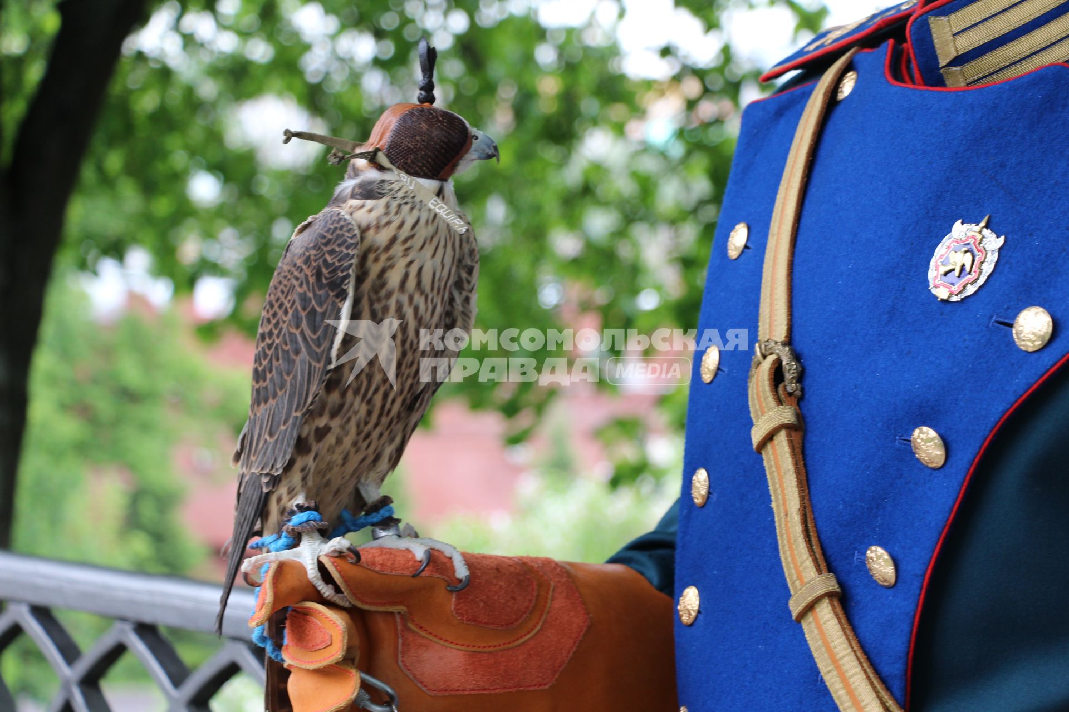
Less than 100 cm between the lens and the falcon at pixel column 358, row 334?
Answer:
yes
Using depth, how far is the falcon at pixel column 358, row 334 from point column 325, row 392 in cm? Number only.
Answer:
4.3
What's the length of the vector from point column 694, row 560 to point column 849, row 526 in cm? Number only.
Answer:
10.5
